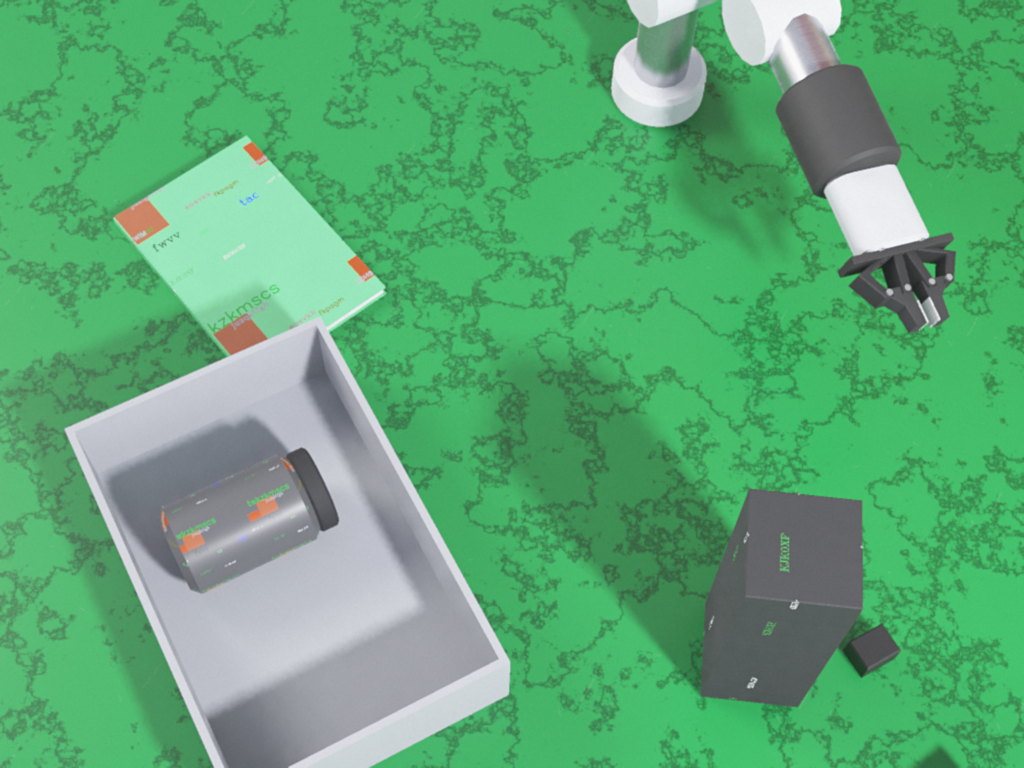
the jar width, estimated ... 7 cm
the jar len ... 12 cm
